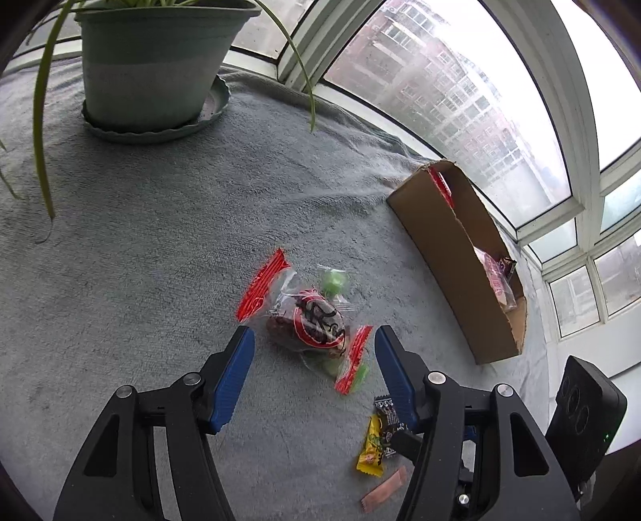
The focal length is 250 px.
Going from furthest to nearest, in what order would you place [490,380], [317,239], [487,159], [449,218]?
[487,159]
[490,380]
[449,218]
[317,239]

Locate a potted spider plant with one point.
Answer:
(152, 68)

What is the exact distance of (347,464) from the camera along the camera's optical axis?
128mm

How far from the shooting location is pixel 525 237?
0.634 m

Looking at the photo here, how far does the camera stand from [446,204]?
21.3cm

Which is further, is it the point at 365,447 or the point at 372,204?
the point at 372,204

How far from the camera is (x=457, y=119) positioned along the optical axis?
1.110 feet

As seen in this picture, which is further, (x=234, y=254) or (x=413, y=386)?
(x=234, y=254)

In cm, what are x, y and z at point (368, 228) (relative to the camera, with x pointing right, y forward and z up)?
(5.1, 23.0, 3.7)

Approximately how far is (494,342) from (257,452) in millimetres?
267

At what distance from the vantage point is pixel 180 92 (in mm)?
124

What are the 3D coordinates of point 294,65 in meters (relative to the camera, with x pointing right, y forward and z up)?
(-0.027, 0.233, 0.252)

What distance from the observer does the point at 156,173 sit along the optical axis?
14.1cm

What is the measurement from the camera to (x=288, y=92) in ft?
0.812

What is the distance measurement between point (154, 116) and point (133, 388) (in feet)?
0.575

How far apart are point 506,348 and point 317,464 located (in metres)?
0.240

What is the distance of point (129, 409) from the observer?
0.167ft

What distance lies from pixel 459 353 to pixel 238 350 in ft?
0.826

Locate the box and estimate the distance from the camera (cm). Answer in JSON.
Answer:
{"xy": [453, 257], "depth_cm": 22.9}
